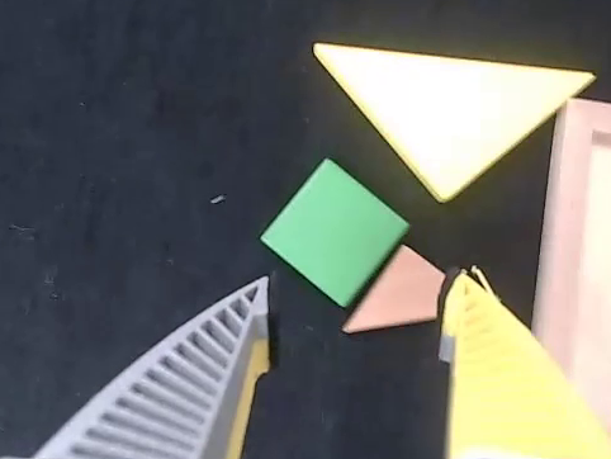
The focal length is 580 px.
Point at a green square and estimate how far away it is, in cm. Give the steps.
Position in the image: (334, 231)
Edge pixels: (292, 197), (378, 268)
Apparent size = sqrt((378 - 292)^2 + (268 - 197)^2) = 112 px
Real size: about 3.6 cm
Depth = focal length * real size / apparent size = 580 * 3.6 / 112 = 18.6 cm
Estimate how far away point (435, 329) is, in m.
0.192
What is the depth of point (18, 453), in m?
0.187
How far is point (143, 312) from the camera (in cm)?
19.1
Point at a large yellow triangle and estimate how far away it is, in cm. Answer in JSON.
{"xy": [451, 114], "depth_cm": 19.2}
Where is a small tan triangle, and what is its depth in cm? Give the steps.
Position in the image: (401, 294)
Edge pixels: (372, 285), (421, 321)
Apparent size = sqrt((421 - 372)^2 + (321 - 285)^2) = 61 px
Real size: about 2.0 cm
Depth = focal length * real size / apparent size = 580 * 2.0 / 61 = 19.0 cm
